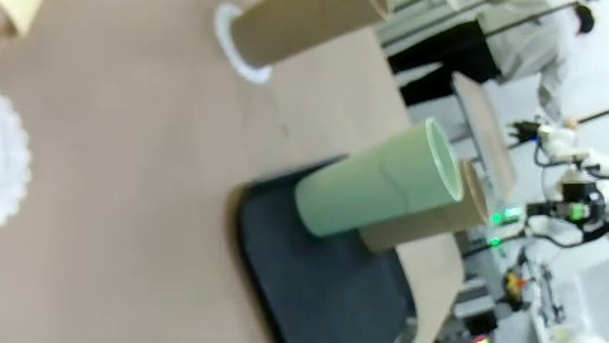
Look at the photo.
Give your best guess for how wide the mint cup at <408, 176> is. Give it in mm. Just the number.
72

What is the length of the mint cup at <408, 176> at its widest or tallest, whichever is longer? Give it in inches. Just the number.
6.8

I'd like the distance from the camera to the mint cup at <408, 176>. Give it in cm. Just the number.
51.4

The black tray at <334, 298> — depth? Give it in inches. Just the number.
23.0

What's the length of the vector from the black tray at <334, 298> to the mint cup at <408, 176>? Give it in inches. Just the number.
6.3

